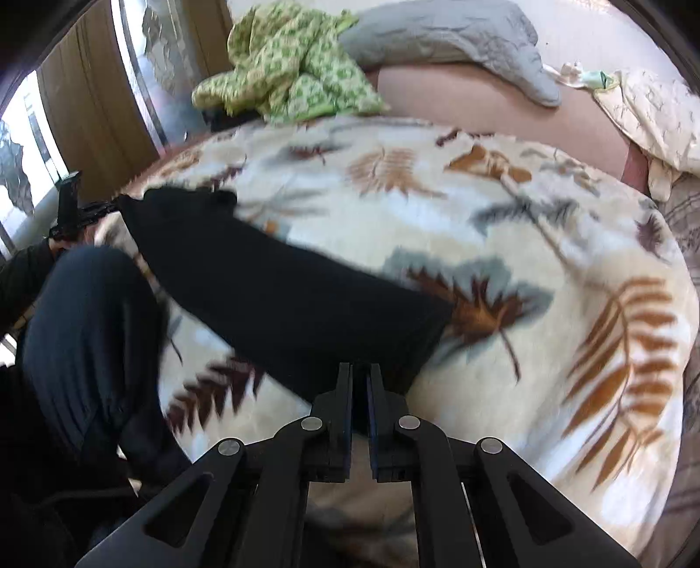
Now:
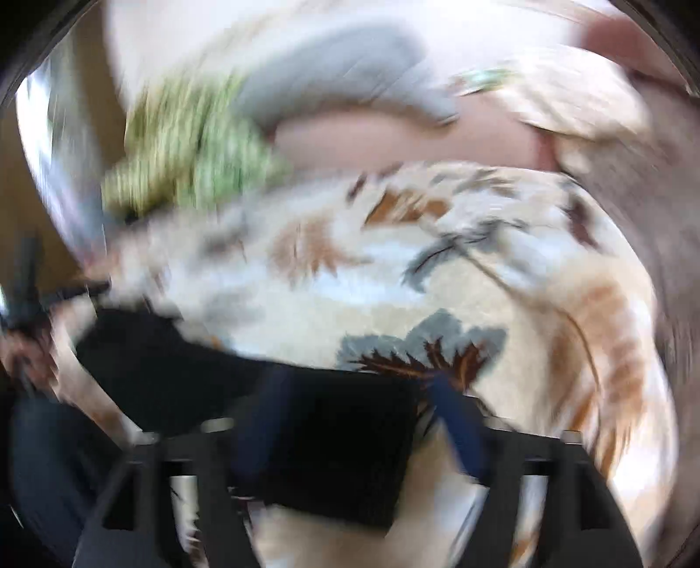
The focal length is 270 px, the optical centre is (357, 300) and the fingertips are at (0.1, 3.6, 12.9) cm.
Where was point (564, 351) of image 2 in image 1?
[602, 330]
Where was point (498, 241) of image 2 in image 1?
[568, 219]
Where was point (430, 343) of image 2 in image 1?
[478, 278]
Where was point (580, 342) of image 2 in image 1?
[620, 327]
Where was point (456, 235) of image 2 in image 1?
[531, 202]
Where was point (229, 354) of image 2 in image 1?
[278, 239]
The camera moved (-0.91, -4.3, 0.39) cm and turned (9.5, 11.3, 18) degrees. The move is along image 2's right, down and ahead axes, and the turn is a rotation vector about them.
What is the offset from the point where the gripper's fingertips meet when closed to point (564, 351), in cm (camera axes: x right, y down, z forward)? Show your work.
In image 1: (602, 330)
Lens distortion: too large to triangulate
Depth by eye ~ 15.2 cm
Right of the camera ~ 15.2 cm
Down from the camera ~ 3.7 cm
From the fingertips = (right, down, depth) - fingertips = (15.2, 3.7, 15.2) - (0.1, 3.6, 12.9) = (15.1, 0.1, 2.3) cm
If I closed now, would that point be between the fingertips? no
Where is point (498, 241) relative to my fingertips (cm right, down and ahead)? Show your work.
In image 1: (568, 219)
Lens distortion: too large to triangulate
Depth by eye ~ 27.3 cm
Right of the camera ~ 16.3 cm
Down from the camera ~ -6.8 cm
From the fingertips = (right, down, depth) - fingertips = (16.3, -6.8, 27.3) - (0.1, 3.6, 12.9) = (16.2, -10.4, 14.4) cm
If I closed now, would that point be between the fingertips? no
